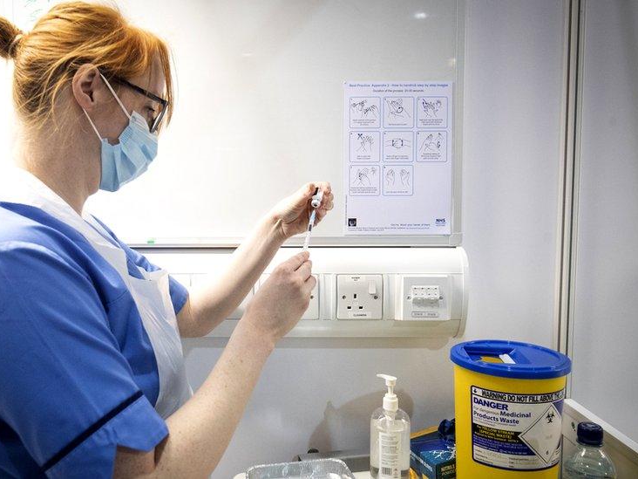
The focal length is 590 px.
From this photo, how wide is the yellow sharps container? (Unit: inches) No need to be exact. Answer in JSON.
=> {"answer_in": 8}
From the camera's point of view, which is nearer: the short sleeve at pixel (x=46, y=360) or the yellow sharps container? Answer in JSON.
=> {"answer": "short sleeve"}
